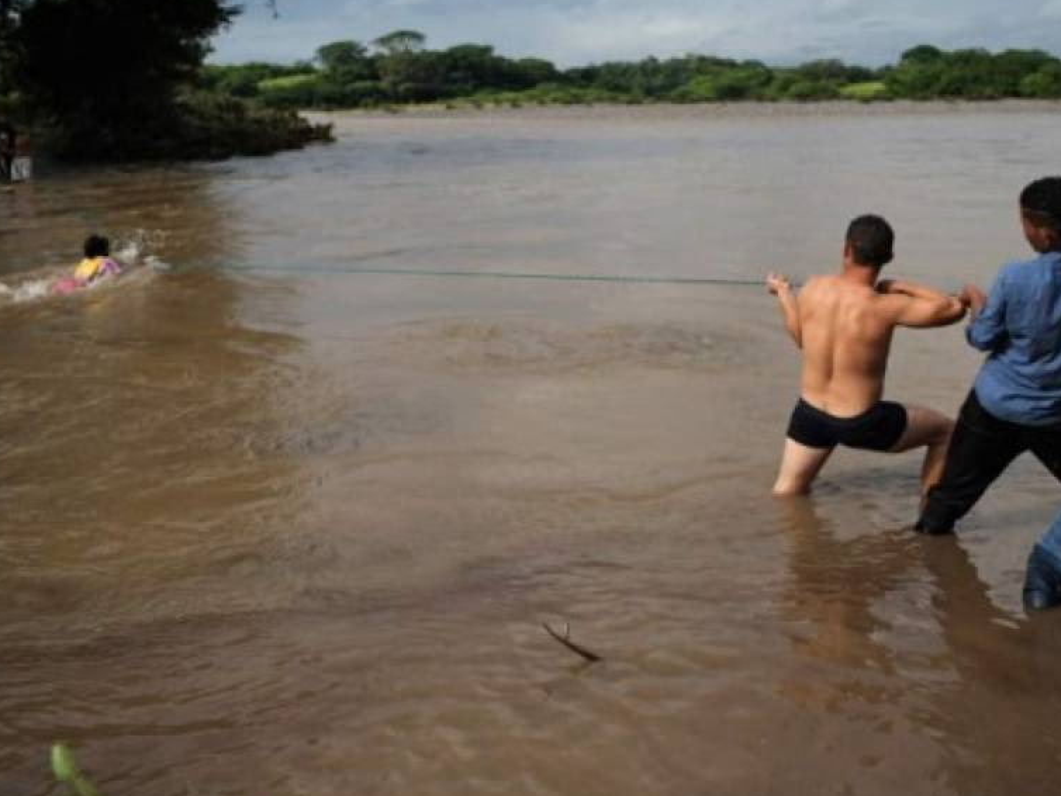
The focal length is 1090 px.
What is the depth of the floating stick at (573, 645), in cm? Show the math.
Edge pixels: (545, 621), (594, 663)
Actual size ~ 21.6 cm
Size in pixels = sqrt((594 - 545)**2 + (663 - 621)**2) = 65 px
Depth = focal length * actual size / size in pixels = 1090 * 21.6 / 65 = 362.2 cm
